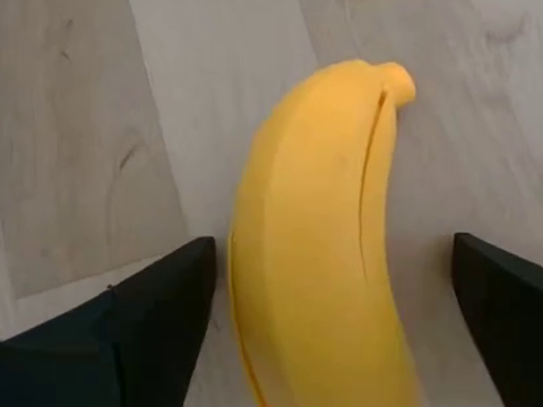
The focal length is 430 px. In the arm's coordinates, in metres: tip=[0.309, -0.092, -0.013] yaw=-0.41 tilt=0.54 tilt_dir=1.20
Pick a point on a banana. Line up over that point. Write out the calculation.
Banana: at (319, 328)
Where the gripper would land: (331, 252)
Offset right in the picture: about -0.005 m
Offset up in the picture: about -0.014 m
Picture right, in the arm's axes = (cos(yaw), sin(yaw)) = (cos(-0.41), sin(-0.41)) = (0.917, -0.399)
Picture up, in the arm's axes = (-sin(yaw), cos(yaw)) = (0.399, 0.917)
Move = offset right * picture right + offset up * picture up = -0.005 * (0.917, -0.399) + (-0.014) * (0.399, 0.917) = (-0.010, -0.011) m
Target = tip + move = (0.309, -0.092) + (-0.010, -0.011) = (0.299, -0.103) m
Length of the move = sqrt((-0.010)^2 + (-0.011)^2) = 0.015 m
Lined up already (within 0.02 m)? 0.015 < 0.02, so yes
